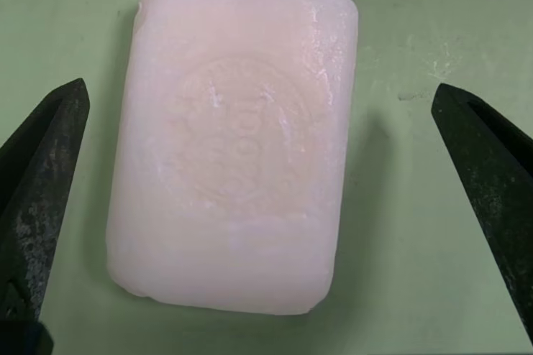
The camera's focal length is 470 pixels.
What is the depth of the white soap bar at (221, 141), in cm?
12.2
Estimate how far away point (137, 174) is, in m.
0.12
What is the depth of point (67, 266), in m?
0.14
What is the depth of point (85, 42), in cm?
14.5
